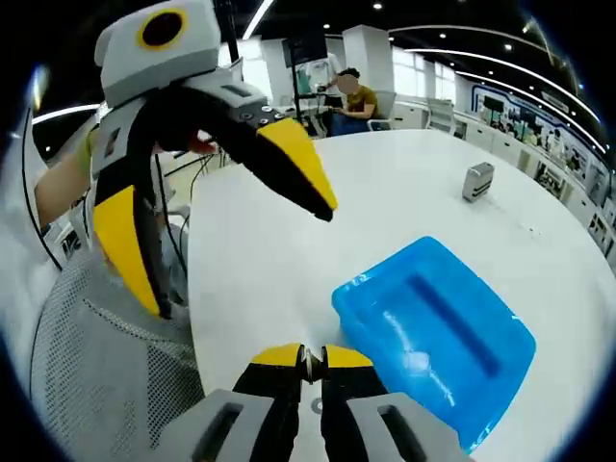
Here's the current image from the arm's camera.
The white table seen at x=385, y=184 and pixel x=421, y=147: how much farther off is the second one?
Close to 7.1 in.
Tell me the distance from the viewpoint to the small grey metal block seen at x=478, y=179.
About 10.5 in.
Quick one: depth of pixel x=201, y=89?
It's roughly 2.9 in from the lens.
